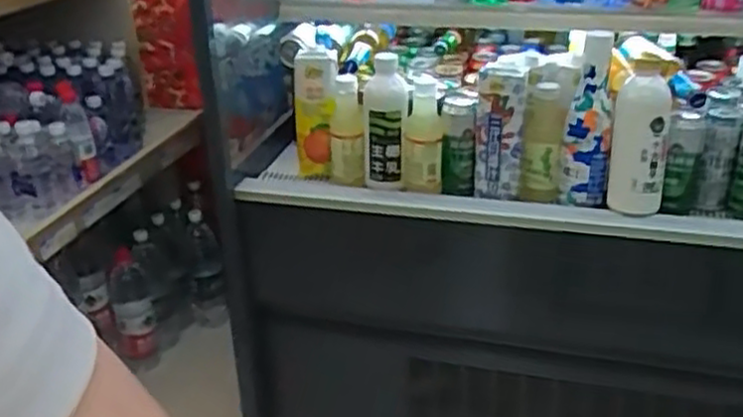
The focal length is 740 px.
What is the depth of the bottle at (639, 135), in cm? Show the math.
Edge pixels: (647, 75), (630, 215)
Actual size: about 21.5 cm
Size in pixels = sqrt((647 - 630)^2 + (215 - 75)^2) = 141 px
Depth = focal length * actual size / size in pixels = 740 * 21.5 / 141 = 112.8 cm
